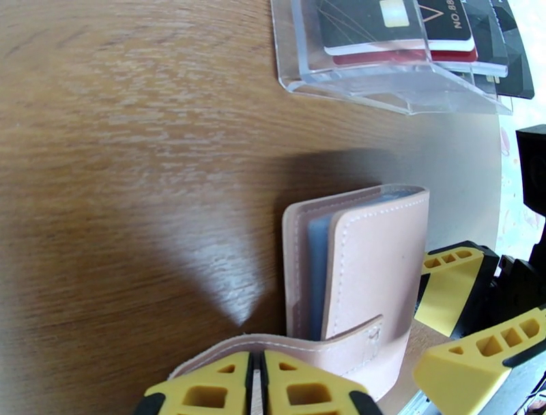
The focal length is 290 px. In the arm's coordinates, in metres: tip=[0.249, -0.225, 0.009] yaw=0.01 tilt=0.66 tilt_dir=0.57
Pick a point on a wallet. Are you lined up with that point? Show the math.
Wallet: at (353, 245)
Where the gripper would land if it went straight down: (259, 350)
Offset right in the picture ≈ 0.022 m
Offset up in the picture ≈ 0.040 m
Picture right, in the arm's axes = (cos(yaw), sin(yaw)) = (cos(0.01), sin(0.01)) = (1.000, 0.010)
Picture up, in the arm's axes = (-sin(yaw), cos(yaw)) = (-0.010, 1.000)
Move = offset right × picture right + offset up × picture up = 0.022 × (1.000, 0.010) + 0.040 × (-0.010, 1.000) = (0.022, 0.040) m
Target = tip + move = (0.249, -0.225) + (0.022, 0.040) = (0.271, -0.185) m
Distance to move = √(0.022² + 0.040²) = 0.046 m
Lined up (within 0.02 m)? 0.046 ≥ 0.02, so no
